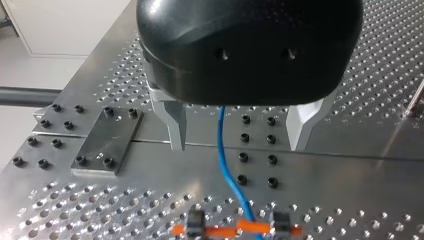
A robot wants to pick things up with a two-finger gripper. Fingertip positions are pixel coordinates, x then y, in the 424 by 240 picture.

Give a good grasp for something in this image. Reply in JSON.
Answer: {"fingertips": [[199, 173], [248, 163]]}

